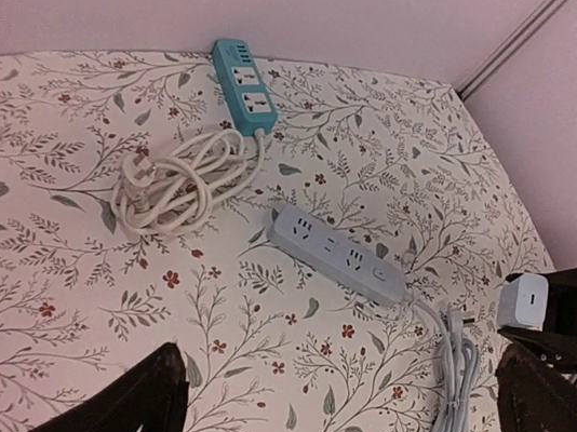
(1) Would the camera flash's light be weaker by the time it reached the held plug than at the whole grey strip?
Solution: no
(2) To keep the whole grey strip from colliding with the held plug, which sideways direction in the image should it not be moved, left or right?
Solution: right
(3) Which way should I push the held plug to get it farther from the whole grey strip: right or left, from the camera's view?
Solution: right
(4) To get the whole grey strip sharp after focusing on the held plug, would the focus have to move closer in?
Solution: no
